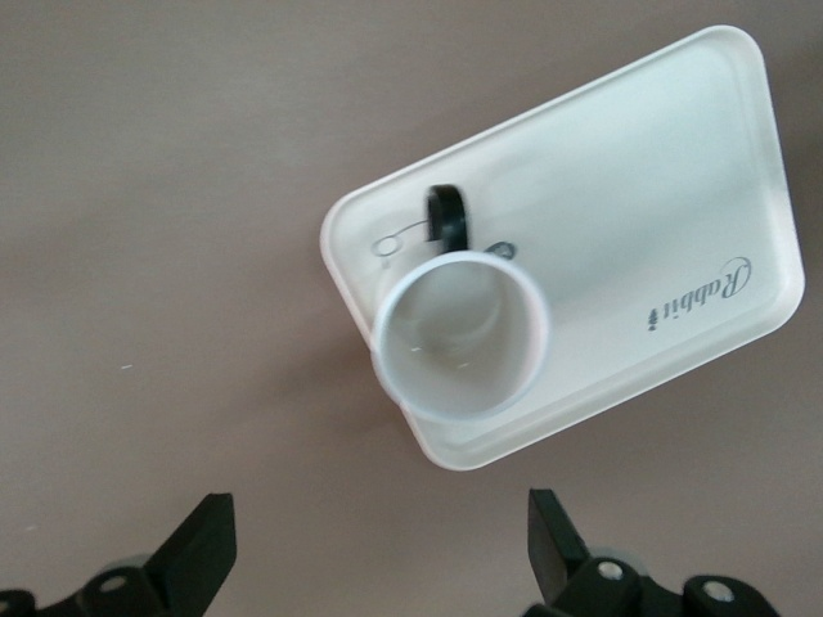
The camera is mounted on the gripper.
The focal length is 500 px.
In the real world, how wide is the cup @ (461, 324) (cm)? Approximately 9.5 cm.
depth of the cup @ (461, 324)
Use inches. The camera is 13.9 in from the cup @ (461, 324).
